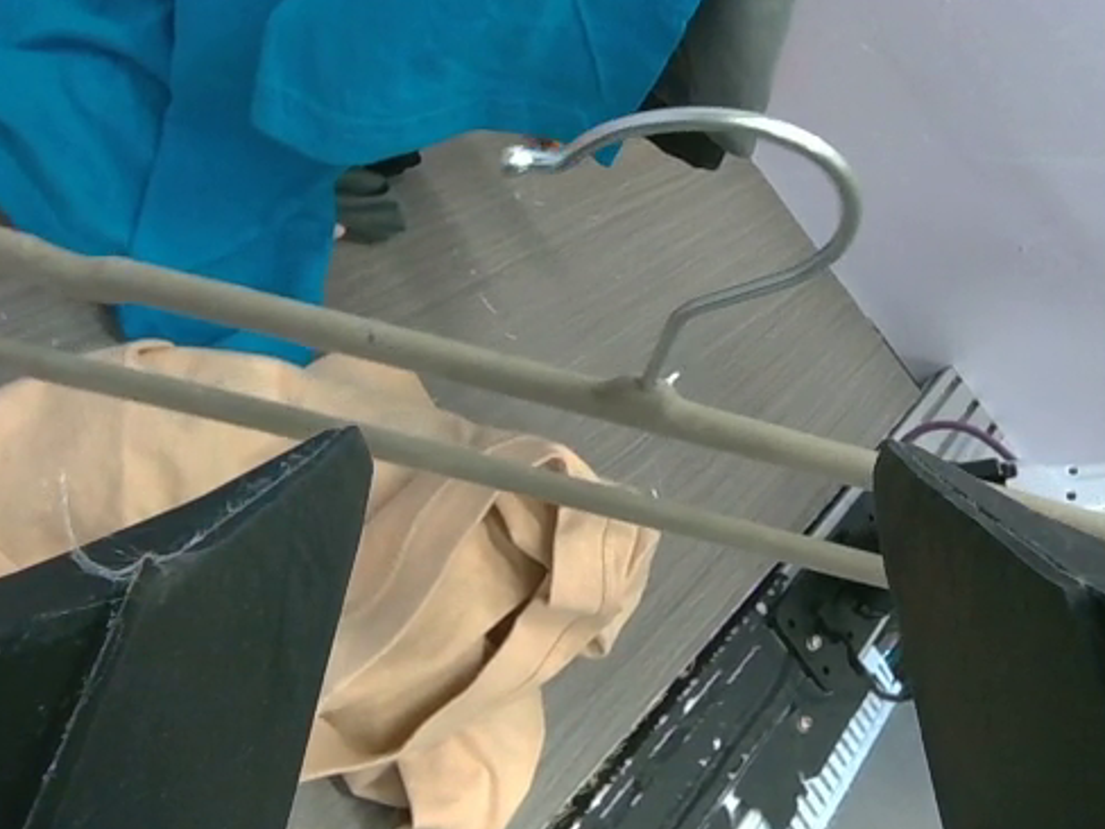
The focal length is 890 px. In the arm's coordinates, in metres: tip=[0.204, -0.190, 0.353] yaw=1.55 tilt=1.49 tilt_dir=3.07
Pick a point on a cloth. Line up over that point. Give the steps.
Cloth: at (483, 590)
Spot straight below the gripper: (200, 747)
Offset right in the picture ≈ 0.088 m
Offset up in the picture ≈ 0.064 m
Picture right, in the arm's axes = (cos(yaw), sin(yaw)) = (cos(1.55), sin(1.55)) = (0.021, 1.000)
Picture up, in the arm's axes = (-sin(yaw), cos(yaw)) = (-1.000, 0.021)
Move = offset right × picture right + offset up × picture up = 0.088 × (0.021, 1.000) + 0.064 × (-1.000, 0.021) = (-0.062, 0.089) m
Target = tip + move = (0.204, -0.190) + (-0.062, 0.089) = (0.142, -0.101) m
Distance to move = √((-0.062)² + 0.089²) = 0.108 m
Already lined up (within 0.02 m)? 0.108 ≥ 0.02, so no
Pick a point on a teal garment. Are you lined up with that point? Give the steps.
Teal garment: at (186, 12)
Spot straight below the gripper: (200, 747)
Offset right in the picture ≈ -0.106 m
Offset up in the picture ≈ 0.266 m
Picture right, in the arm's axes = (cos(yaw), sin(yaw)) = (cos(1.55), sin(1.55)) = (0.021, 1.000)
Picture up, in the arm's axes = (-sin(yaw), cos(yaw)) = (-1.000, 0.021)
Move = offset right × picture right + offset up × picture up = -0.106 × (0.021, 1.000) + 0.266 × (-1.000, 0.021) = (-0.268, -0.100) m
Target = tip + move = (0.204, -0.190) + (-0.268, -0.100) = (-0.064, -0.290) m
Distance to move = √((-0.268)² + (-0.100)²) = 0.286 m
Lined up (within 0.02 m)? 0.286 ≥ 0.02, so no
